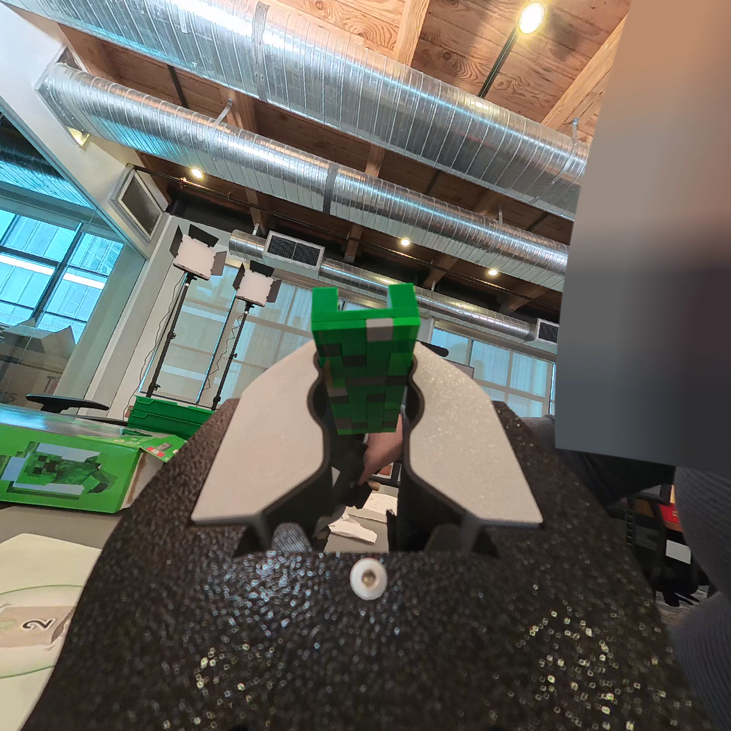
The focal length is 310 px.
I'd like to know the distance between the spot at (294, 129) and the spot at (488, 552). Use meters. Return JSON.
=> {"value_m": 3.70}
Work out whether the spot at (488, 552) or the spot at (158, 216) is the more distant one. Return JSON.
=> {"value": "spot at (158, 216)"}
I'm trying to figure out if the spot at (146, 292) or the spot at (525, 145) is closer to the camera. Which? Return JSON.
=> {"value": "spot at (525, 145)"}
